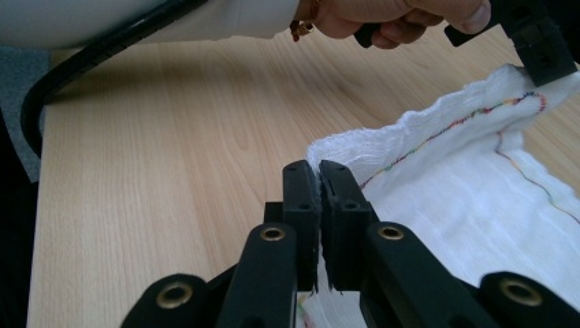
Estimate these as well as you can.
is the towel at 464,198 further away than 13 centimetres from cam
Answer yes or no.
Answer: Yes
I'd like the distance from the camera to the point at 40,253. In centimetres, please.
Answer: 15.5 centimetres
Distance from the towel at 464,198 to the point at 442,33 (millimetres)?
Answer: 272 millimetres
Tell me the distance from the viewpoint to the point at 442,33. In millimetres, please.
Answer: 390 millimetres
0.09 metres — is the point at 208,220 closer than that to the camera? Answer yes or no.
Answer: No
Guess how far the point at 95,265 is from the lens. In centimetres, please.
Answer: 15.6 centimetres
